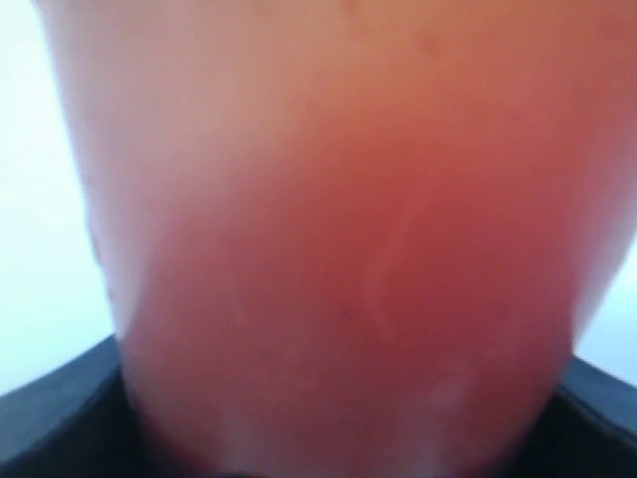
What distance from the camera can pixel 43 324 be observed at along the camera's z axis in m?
0.157

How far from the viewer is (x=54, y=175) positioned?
0.195 metres

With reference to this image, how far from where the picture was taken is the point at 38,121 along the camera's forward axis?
0.214 metres

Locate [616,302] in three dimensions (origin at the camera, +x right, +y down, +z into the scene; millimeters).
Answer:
(97, 28, 160)

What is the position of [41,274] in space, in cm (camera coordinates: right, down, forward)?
(-9.3, 1.9, 16.7)

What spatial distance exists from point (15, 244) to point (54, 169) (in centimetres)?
3.6

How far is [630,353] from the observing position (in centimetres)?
15.0

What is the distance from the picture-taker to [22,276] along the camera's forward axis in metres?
0.167

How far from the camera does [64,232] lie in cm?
17.8

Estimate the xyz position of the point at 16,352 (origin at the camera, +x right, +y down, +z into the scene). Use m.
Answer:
(-0.091, 0.041, 0.151)

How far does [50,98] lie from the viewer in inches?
8.82

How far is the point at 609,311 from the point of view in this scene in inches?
6.26

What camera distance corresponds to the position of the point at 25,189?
0.624ft
